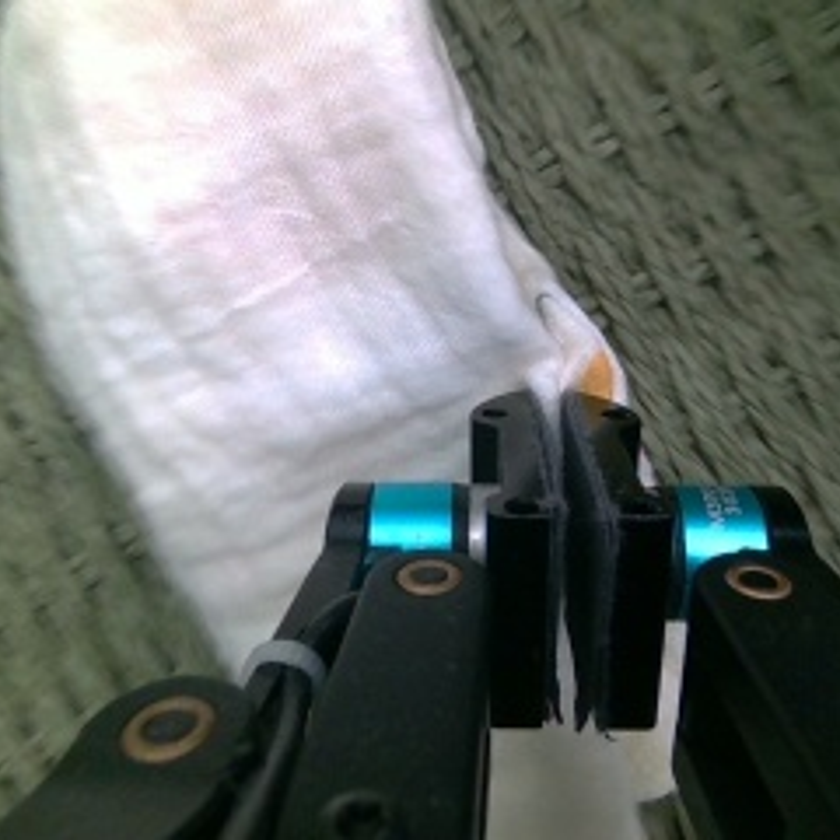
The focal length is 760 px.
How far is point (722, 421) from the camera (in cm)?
13.4
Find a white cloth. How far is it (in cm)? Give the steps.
Position in the image: (292, 288)
Edges: (55, 371), (477, 144)
Size in the image = √((477 − 55)² + (371 − 144)²) = 479 px
Physical size ≈ 8.2 cm
Distance = focal length × physical size / size in the image = 760 × 8.2 / 479 = 13.0 cm
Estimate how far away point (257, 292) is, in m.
0.13
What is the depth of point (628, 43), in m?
0.12
